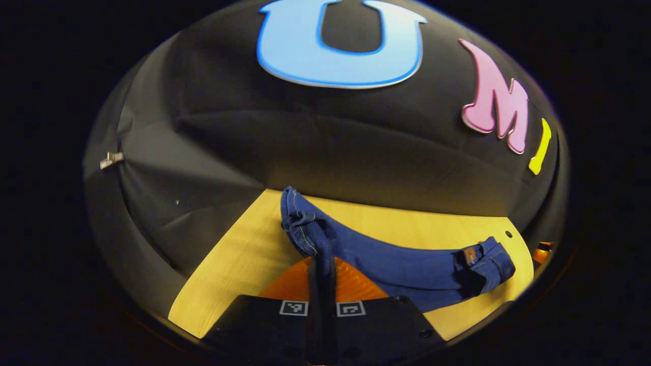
Less than 0.1 m from the camera: is that where the spot at pixel <222, 92> is?
no
In this picture, how far from the camera is the pale wooden table at <244, 254>? Roughly is fine.
0.32 m
Distance of the spot at pixel <446, 118> relative to the pale wooden table at <244, 254>? Roughly is fine.
0.53 m
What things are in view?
Folded dark cloth, wooden surface, large letters, black fabric, gripper
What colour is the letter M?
Pink
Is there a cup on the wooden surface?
No, there is no cup on it.
